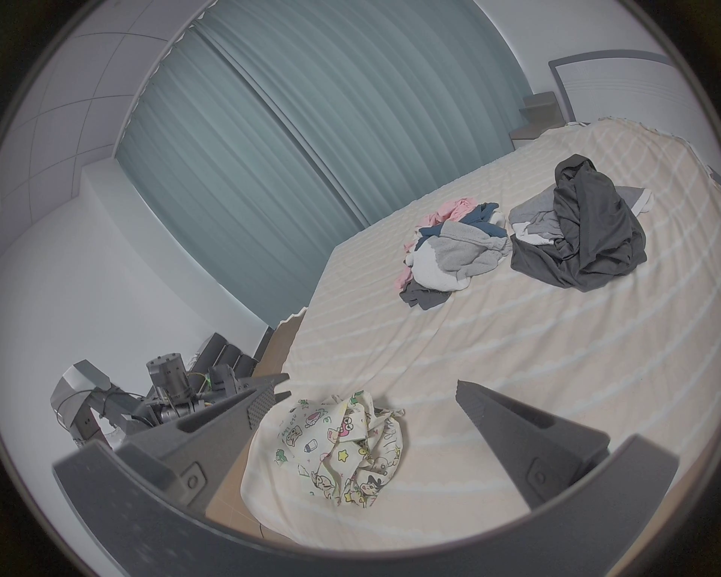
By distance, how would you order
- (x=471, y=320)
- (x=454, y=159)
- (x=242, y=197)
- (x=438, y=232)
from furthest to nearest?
(x=242, y=197)
(x=454, y=159)
(x=438, y=232)
(x=471, y=320)

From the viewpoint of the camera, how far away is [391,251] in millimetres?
847

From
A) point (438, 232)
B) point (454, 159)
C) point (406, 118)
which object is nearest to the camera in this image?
point (438, 232)

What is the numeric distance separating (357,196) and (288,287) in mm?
1143

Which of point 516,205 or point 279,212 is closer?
point 516,205

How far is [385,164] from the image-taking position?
1209 millimetres

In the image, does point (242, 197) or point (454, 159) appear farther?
point (242, 197)

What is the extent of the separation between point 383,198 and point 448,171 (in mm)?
518

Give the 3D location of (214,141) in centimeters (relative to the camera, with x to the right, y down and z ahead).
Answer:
(-112.1, -113.3, 104.4)

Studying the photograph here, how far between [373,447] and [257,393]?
1.034 feet

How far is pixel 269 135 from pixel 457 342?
1.63m

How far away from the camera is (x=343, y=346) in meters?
0.58

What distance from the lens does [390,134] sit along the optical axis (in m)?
1.08

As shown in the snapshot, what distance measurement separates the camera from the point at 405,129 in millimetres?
1049

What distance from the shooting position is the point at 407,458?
25.4cm

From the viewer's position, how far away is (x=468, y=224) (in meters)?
0.47

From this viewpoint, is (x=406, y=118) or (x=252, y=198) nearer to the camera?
(x=406, y=118)

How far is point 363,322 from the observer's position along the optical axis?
0.60m

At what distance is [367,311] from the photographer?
0.63 metres

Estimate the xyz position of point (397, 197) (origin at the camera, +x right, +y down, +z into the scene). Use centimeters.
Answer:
(27.9, -67.3, 135.1)

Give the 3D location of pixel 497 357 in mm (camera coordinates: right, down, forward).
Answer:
(244, 121, 290)

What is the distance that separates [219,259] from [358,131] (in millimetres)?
1705

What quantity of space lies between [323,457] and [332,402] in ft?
0.48
